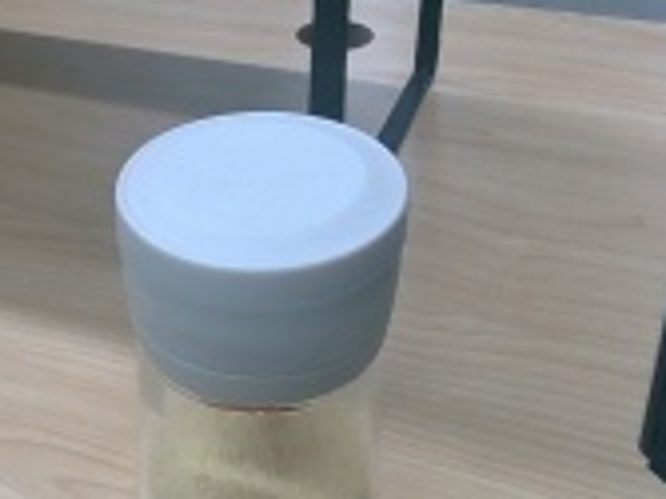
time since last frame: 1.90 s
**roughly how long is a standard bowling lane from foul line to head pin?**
A standard bowling lane is about 18.3 m (60 ft) from the foul line to the head pin.

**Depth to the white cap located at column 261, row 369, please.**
223 millimetres

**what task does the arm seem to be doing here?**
Possibly reaching for the capped jar

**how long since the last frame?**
1.90 s

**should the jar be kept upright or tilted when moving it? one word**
Upright

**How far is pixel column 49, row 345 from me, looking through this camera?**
397 millimetres

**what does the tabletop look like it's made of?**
Wood or wood-look laminate

